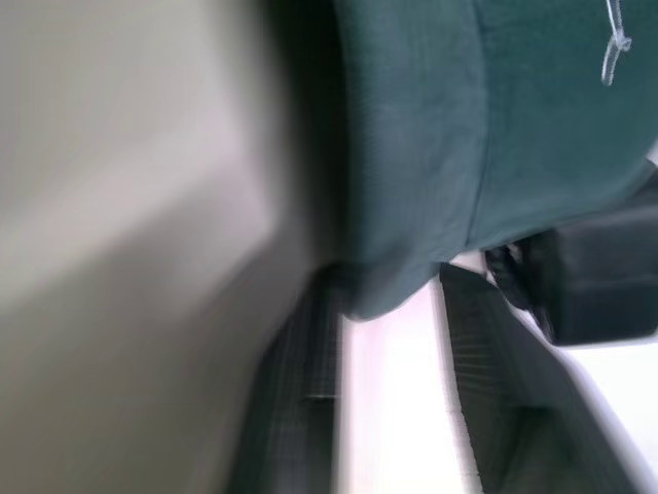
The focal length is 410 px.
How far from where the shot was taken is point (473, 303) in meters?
0.078

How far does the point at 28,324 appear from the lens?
64mm

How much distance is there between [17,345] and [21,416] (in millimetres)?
12

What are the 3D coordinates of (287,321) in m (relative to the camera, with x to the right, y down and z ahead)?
(-0.006, 0.013, 0.071)

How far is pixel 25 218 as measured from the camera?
0.063 meters

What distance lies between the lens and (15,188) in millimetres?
63

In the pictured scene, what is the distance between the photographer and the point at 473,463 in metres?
0.072

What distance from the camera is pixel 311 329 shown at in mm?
71

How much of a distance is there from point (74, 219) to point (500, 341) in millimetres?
76

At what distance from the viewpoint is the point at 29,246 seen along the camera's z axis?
2.51 inches

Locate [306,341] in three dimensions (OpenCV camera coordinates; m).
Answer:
(-0.003, 0.016, 0.069)

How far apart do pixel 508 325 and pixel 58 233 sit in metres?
0.079

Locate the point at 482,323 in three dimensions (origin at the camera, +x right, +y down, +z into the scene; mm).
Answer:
(29, 14, 73)

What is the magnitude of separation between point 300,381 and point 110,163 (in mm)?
51

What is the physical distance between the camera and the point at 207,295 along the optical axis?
0.074 metres

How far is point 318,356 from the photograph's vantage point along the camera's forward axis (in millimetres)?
67

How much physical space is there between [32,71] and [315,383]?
67 millimetres
